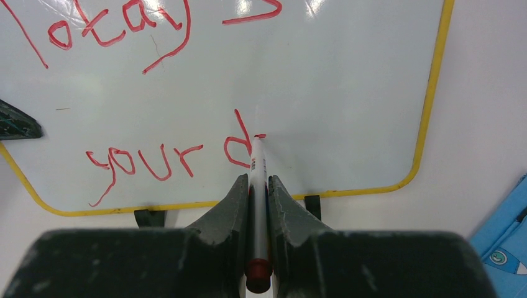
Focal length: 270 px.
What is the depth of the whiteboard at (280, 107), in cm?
21.6
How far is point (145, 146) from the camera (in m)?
0.23
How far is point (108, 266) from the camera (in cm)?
3.1
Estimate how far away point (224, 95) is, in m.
0.21
